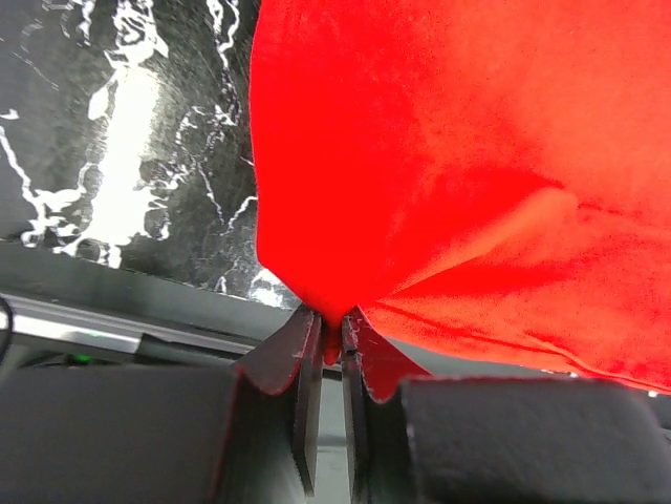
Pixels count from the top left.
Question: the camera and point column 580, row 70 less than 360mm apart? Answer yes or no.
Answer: Yes.

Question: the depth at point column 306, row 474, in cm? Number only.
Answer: 8.7

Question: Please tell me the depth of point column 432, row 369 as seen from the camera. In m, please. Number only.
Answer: 0.302

